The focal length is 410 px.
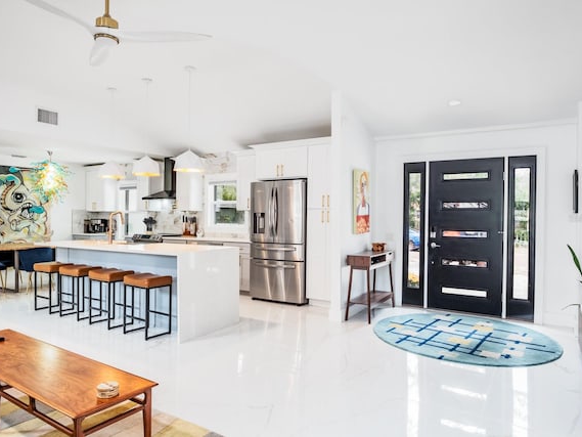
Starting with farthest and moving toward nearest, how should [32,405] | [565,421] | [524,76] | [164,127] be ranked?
[164,127]
[524,76]
[565,421]
[32,405]

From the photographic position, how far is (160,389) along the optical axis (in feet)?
9.70

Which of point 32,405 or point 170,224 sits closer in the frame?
point 32,405

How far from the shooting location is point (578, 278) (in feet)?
15.6

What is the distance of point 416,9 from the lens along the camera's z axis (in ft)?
10.6

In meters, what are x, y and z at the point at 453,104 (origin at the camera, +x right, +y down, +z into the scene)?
(1.89, -1.32, 4.81)

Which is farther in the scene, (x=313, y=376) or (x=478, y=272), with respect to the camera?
(x=478, y=272)

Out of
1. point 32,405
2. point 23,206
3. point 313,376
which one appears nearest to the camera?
point 32,405

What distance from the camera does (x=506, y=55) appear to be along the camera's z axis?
3.76 meters

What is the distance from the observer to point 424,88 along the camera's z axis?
451 centimetres

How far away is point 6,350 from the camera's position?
8.40 ft

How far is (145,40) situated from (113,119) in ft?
13.7

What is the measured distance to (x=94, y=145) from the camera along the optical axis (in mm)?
6623

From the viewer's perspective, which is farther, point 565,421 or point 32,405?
point 565,421

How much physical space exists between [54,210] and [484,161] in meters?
8.35

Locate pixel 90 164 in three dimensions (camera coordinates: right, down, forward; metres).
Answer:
(-4.54, -1.23, 9.12)

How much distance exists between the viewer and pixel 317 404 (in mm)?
2768

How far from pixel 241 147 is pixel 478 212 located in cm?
388

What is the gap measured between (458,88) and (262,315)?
350cm

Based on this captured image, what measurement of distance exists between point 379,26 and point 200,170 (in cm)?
245

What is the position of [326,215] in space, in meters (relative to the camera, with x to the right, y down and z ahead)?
(0.49, -0.04, 5.69)

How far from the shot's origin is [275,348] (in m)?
3.93

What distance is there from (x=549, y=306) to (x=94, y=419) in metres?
5.06
